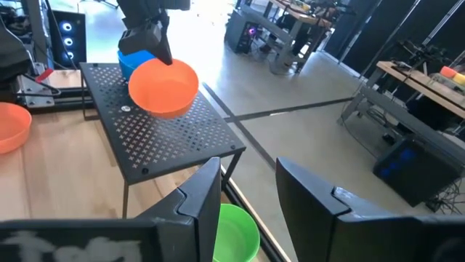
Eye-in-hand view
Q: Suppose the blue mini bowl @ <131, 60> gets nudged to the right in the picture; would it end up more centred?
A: Yes
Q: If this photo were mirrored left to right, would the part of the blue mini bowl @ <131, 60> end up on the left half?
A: No
